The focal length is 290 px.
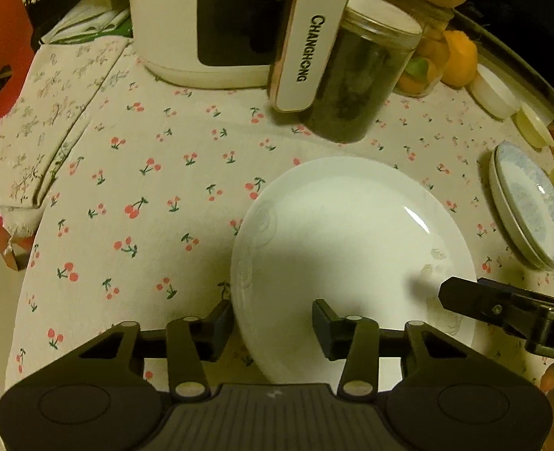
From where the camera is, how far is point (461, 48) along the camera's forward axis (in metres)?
0.291

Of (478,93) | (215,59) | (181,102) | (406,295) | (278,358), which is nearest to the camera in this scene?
(278,358)

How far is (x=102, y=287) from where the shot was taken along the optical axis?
0.493 ft

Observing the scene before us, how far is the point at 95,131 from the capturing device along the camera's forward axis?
0.200m

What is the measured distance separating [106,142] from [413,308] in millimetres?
269

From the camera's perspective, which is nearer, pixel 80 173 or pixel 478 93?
pixel 80 173

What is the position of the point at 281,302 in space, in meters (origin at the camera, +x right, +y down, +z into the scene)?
(0.002, 0.044, 0.158)

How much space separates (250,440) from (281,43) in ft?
0.623

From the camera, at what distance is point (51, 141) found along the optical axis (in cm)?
22.0

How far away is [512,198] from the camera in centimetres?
21.3

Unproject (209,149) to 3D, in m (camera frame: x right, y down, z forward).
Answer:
(-0.052, -0.059, 0.208)

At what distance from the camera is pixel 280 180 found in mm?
172

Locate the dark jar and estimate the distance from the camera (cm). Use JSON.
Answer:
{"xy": [359, 82], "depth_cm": 18.0}

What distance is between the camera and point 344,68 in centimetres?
17.2

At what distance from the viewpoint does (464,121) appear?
30.9 cm

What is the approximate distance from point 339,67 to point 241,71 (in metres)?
0.091

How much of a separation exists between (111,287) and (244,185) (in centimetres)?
11.4

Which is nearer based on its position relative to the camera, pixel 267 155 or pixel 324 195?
pixel 324 195
